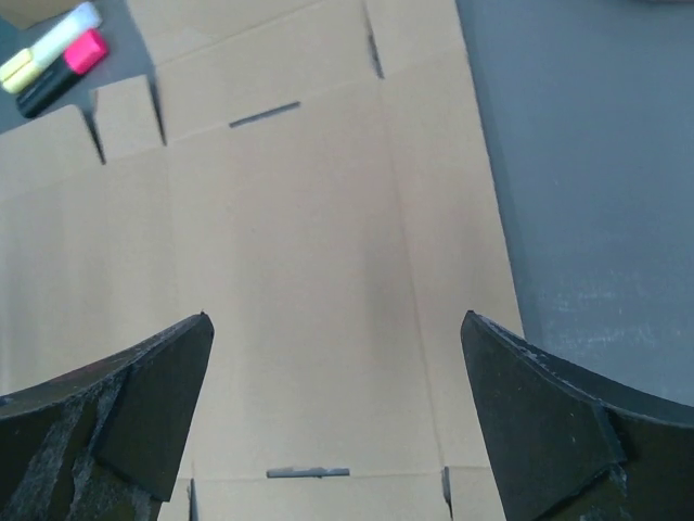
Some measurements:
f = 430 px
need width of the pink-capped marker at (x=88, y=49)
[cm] Roughly 2.5 centimeters.
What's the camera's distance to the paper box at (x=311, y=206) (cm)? Around 29.7 centimeters.
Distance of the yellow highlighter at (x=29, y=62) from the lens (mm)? Close to 389 millimeters.
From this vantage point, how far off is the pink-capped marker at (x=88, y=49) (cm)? Depth: 36.7 centimeters.
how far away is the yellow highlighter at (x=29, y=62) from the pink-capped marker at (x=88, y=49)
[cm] Looks like 7.1 centimeters.
